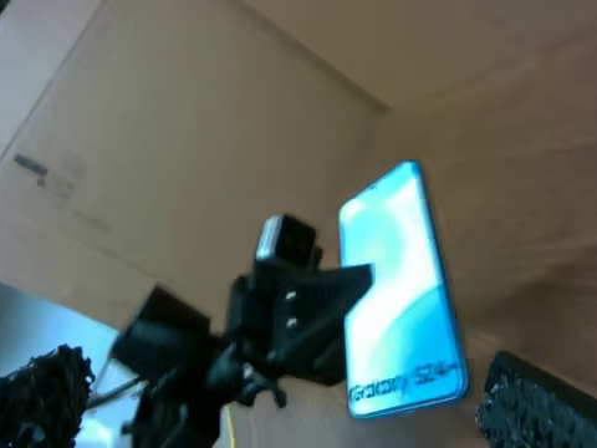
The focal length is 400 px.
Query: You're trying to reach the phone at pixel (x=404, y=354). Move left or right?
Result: right
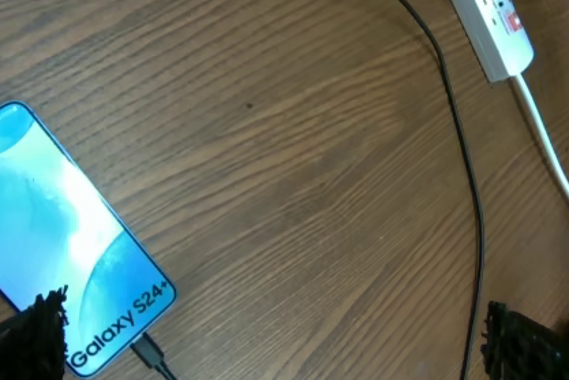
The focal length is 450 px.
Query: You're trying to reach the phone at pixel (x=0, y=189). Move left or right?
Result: left
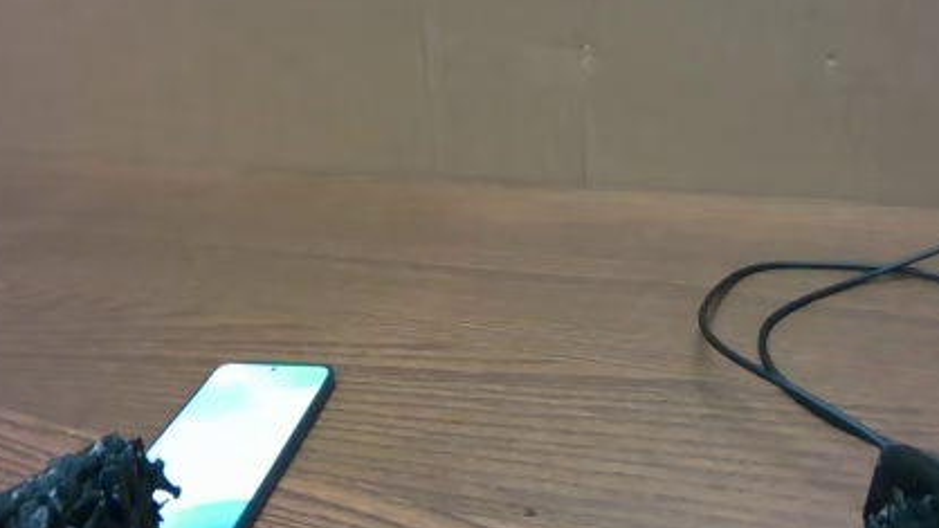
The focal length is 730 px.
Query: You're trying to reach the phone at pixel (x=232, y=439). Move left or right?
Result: left
